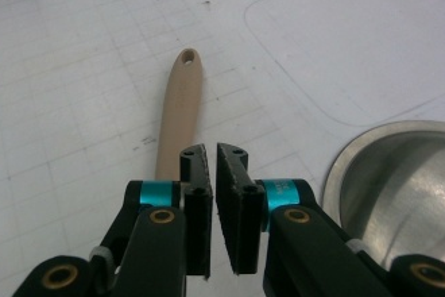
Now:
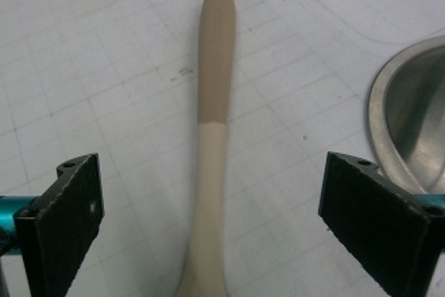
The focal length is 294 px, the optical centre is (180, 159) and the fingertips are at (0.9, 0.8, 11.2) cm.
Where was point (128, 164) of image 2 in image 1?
[79, 241]
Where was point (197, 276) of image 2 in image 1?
out of view
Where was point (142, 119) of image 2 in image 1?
[99, 190]
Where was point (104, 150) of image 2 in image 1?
[58, 222]
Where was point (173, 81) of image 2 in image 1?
[135, 150]
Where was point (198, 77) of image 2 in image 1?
[160, 149]
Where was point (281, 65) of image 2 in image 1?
[243, 140]
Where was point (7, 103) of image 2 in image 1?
out of view
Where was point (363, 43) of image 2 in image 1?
[325, 123]
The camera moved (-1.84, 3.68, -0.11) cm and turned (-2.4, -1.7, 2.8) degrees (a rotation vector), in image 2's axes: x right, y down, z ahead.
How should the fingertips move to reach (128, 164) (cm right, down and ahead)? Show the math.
Match in image 1: (79, 241)
Lens distortion: small
Corrected for the turn = (79, 241) rotated by (2.4, 1.7, -2.8) degrees = (93, 232)
Parallax in y = 232 − 164 = 68 px
Pixels from centre = 232 − 159 = 73 px
Depth = (focal length × move down − pixels from centre × move ahead) / parallax = (294 × 3.68 − 73 × (-0.11)) / 68 = (1081.92 − (-8.03)) / 68 = 1089.95 / 68 = 16.0 cm
Right of the camera = (x − centre x) × depth / focal length = (128 − 180) × 16.0 / 294 = -2.8 cm
Down from the camera = (y − centre y) × depth / focal length = (164 − 159) × 16.0 / 294 = 0.3 cm
Offset = (right, down, depth) − fingertips = (-2.8, 0.3, 16.0) − (0.9, 0.8, 11.2) = (-3.7, -0.5, 4.8) cm
Between the fingers? no
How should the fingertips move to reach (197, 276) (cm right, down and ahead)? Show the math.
Match in image 1: out of view, so can't triangulate
Estimated depth ≈ 12.9 cm
Right of the camera = (x − centre x) × depth / focal length = (197 − 180) × 12.9 / 294 = 0.7 cm
Down from the camera = (y − centre y) × depth / focal length = (276 − 159) × 12.9 / 294 = 5.1 cm
Offset = (right, down, depth) − fingertips = (0.7, 5.1, 12.9) − (0.9, 0.8, 11.2) = (-0.2, 4.3, 1.7) cm
Between the fingers? no
